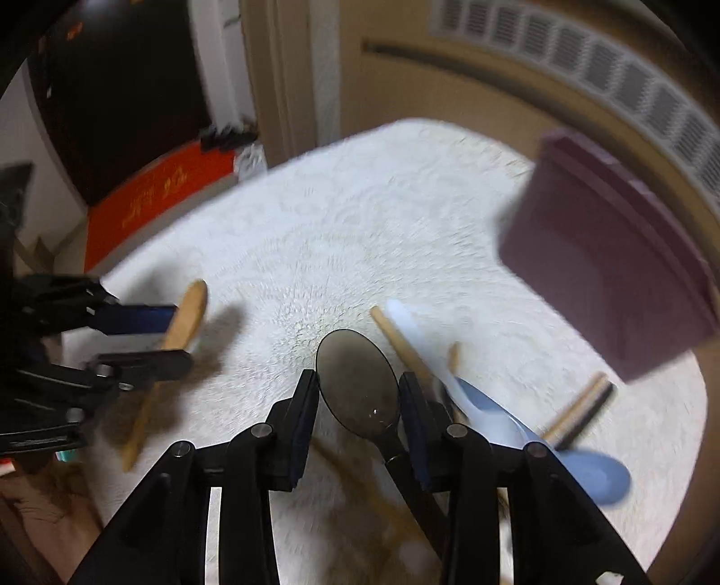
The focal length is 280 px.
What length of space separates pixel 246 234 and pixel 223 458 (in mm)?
184

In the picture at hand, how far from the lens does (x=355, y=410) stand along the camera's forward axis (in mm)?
122

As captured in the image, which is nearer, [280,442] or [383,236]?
[280,442]

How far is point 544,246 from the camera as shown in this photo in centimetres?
15.2

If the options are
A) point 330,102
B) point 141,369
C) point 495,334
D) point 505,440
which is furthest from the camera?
point 330,102

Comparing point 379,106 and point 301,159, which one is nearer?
point 301,159

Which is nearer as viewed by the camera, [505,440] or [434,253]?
[505,440]

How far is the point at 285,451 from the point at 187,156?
1749 millimetres

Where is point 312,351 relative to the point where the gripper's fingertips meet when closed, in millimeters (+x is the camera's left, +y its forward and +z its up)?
(28, 33, 9)

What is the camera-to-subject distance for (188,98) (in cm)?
105.2

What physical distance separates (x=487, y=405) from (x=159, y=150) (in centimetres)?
194.4

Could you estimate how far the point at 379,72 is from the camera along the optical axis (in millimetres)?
325

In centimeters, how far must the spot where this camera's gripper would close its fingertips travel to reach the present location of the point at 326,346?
2.5

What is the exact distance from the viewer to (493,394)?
0.484ft

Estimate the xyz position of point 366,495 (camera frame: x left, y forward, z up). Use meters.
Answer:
(-0.004, 0.121, -0.100)

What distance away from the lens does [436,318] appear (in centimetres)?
17.3

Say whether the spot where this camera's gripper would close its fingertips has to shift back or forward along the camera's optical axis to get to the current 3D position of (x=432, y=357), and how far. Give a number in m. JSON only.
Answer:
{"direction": "forward", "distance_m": 0.031}

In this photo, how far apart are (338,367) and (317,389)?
1.9cm

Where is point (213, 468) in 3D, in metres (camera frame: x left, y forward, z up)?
(0.043, 0.064, -0.049)

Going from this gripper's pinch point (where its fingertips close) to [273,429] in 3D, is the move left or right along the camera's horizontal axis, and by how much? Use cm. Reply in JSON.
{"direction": "left", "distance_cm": 2.8}

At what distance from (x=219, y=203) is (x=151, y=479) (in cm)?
24.8

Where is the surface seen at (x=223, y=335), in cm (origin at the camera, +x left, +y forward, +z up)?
(8.8, 16.6, -2.0)

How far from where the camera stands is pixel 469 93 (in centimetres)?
25.1

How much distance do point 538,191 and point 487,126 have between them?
21.0 centimetres

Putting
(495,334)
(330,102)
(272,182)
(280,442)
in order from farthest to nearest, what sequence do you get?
(330,102) → (272,182) → (495,334) → (280,442)

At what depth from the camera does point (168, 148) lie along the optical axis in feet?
3.966

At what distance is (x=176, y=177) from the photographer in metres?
1.107
